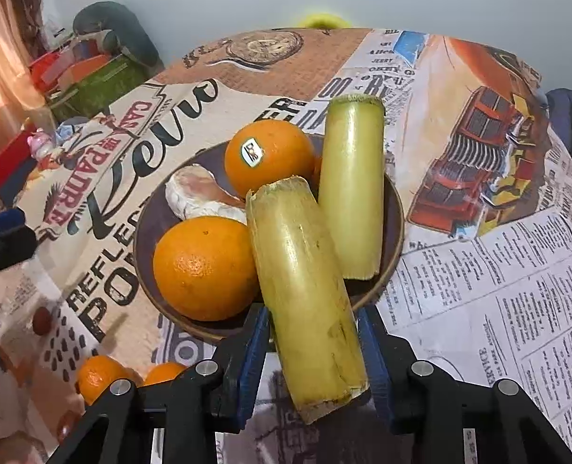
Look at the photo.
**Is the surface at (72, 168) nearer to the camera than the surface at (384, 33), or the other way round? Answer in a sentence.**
From the camera's viewpoint, the closer of the surface at (384, 33) and the surface at (72, 168) is the surface at (72, 168).

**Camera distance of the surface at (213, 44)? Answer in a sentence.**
The image puts the surface at (213, 44) at a depth of 45.7 centimetres.

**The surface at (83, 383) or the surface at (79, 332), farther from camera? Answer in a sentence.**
Checking the surface at (83, 383) against the surface at (79, 332), the farther from the camera turns out to be the surface at (79, 332).

